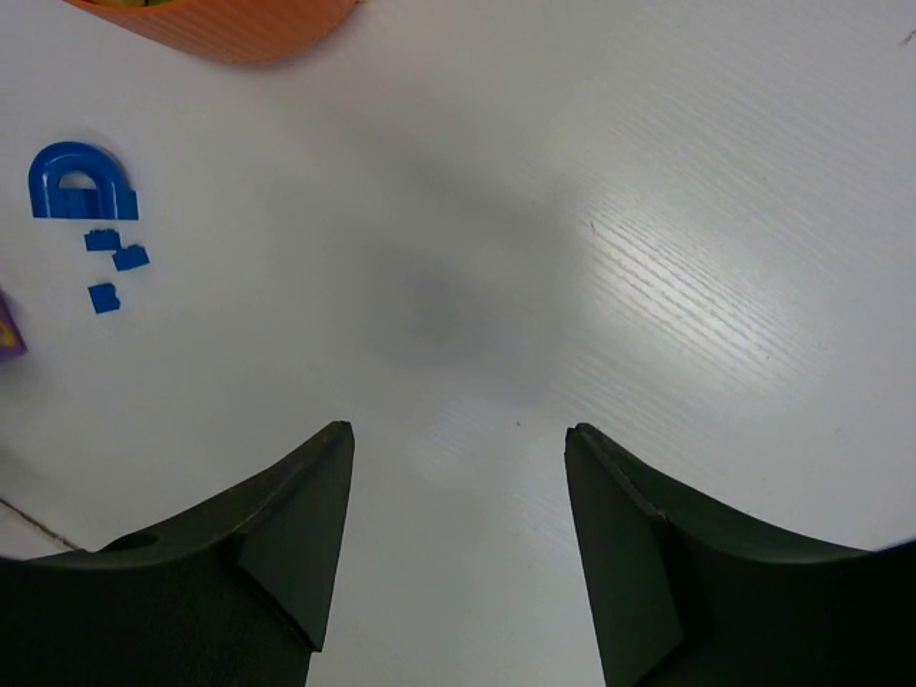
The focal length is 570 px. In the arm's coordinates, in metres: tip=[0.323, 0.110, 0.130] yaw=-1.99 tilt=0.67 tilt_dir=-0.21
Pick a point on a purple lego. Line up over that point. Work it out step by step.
Purple lego: at (10, 342)
Going straight down, the gripper lands at: (506, 335)
Offset right in the picture ≈ -0.290 m
Offset up in the picture ≈ -0.009 m
Picture right, in the arm's axes = (cos(yaw), sin(yaw)) = (cos(-1.99), sin(-1.99)) = (-0.407, -0.913)
Picture up, in the arm's axes = (-sin(yaw), cos(yaw)) = (0.913, -0.407)
Move = offset right × picture right + offset up × picture up = -0.290 × (-0.407, -0.913) + (-0.009) × (0.913, -0.407) = (0.110, 0.268) m
Goal = tip + move = (0.323, 0.110) + (0.110, 0.268) = (0.433, 0.378) m
Distance to move = √(0.110² + 0.268²) = 0.290 m
Lined up to begin with (within 0.02 m)? 0.290 ≥ 0.02, so no
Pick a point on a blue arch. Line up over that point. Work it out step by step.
Blue arch: at (112, 199)
Going straight down, the gripper lands at: (506, 335)
Offset right in the picture ≈ -0.209 m
Offset up in the picture ≈ 0.071 m
Picture right, in the arm's axes = (cos(yaw), sin(yaw)) = (cos(-1.99), sin(-1.99)) = (-0.407, -0.913)
Picture up, in the arm's axes = (-sin(yaw), cos(yaw)) = (0.913, -0.407)
Move = offset right × picture right + offset up × picture up = -0.209 × (-0.407, -0.913) + 0.071 × (0.913, -0.407) = (0.150, 0.162) m
Goal = tip + move = (0.323, 0.110) + (0.150, 0.162) = (0.473, 0.272) m
Distance to move = √(0.150² + 0.162²) = 0.221 m
Lined up to begin with (within 0.02 m)? 0.221 ≥ 0.02, so no
